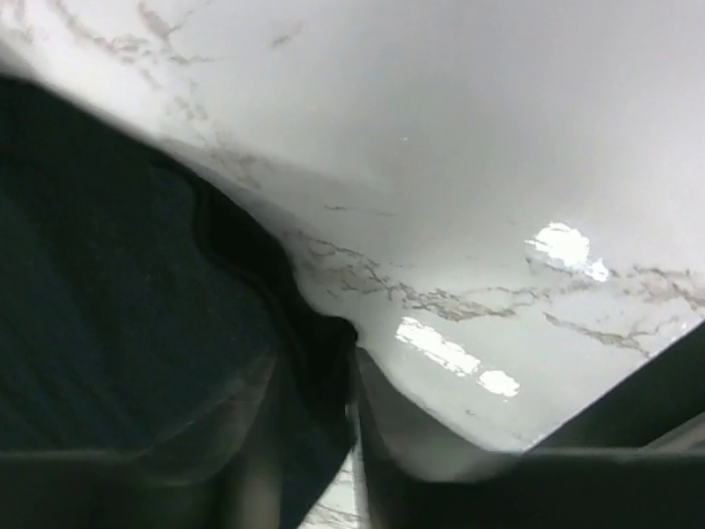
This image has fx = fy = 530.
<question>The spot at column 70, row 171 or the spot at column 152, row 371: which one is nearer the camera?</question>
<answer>the spot at column 70, row 171</answer>
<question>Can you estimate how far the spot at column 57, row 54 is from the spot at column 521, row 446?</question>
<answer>20.8 cm</answer>
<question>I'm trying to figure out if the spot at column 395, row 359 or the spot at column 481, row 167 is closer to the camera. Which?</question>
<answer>the spot at column 481, row 167</answer>
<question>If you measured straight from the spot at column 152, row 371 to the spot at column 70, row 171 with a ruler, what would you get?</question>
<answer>9.3 cm</answer>
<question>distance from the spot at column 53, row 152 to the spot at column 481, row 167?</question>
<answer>14.6 cm</answer>
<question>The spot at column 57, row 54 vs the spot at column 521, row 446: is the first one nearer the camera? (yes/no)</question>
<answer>yes</answer>
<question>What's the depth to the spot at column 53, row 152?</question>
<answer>18.0 cm</answer>
